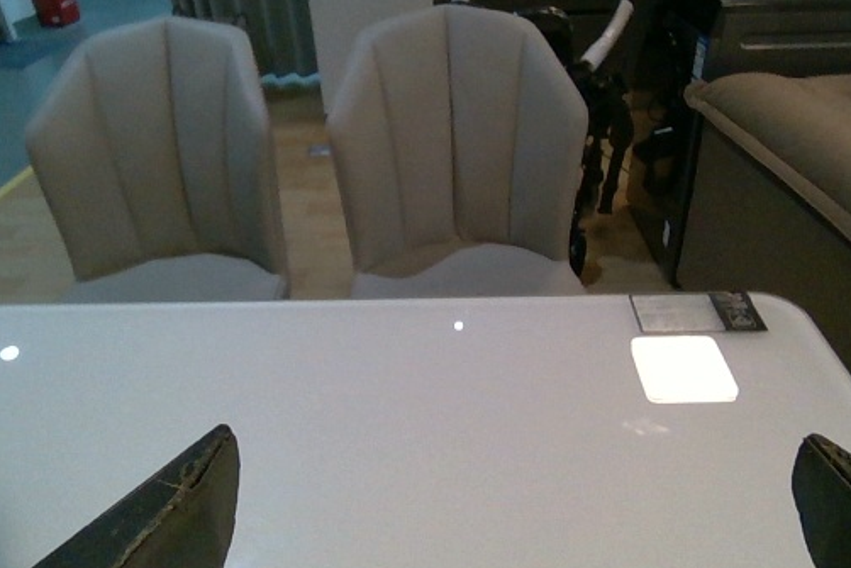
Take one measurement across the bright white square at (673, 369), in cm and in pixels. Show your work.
True size ≈ 9.4 cm
Opposite edges: (638, 369), (729, 369)
Size in pixels = 729 - 638 = 91 px
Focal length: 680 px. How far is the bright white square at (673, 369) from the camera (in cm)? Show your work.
Distance from the camera = focal length · true size / size in pixels = 680 · 9.4 / 91 = 70.2 cm
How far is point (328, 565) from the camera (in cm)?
48.9
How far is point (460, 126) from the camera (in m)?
1.138
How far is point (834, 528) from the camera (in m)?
0.090
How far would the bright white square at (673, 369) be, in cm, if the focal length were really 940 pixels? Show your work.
Distance from the camera = focal length · true size / size in pixels = 940 · 9.4 / 91 = 97.1 cm
